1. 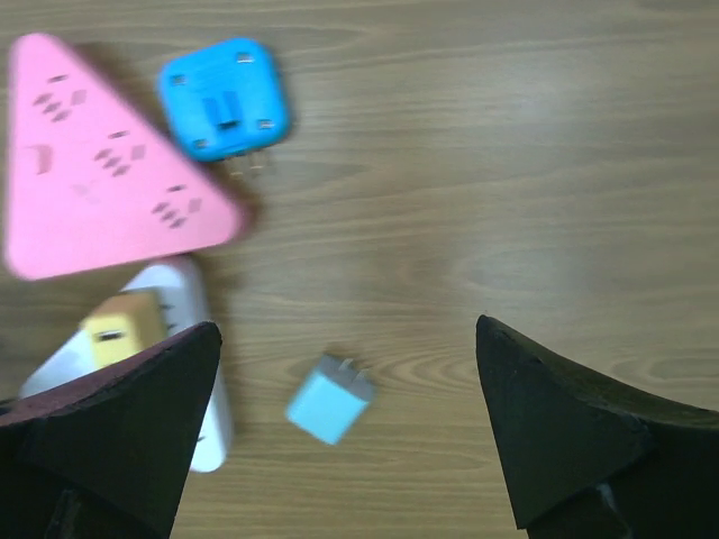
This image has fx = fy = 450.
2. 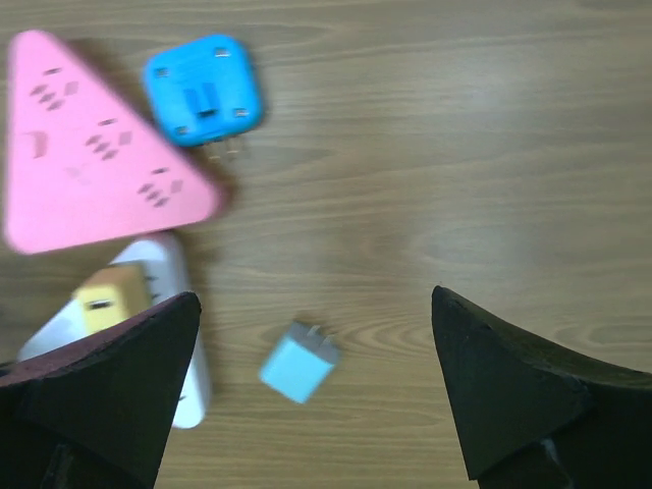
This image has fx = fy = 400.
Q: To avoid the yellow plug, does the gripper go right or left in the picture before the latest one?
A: Right
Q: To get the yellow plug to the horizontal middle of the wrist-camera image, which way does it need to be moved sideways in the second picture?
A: Right
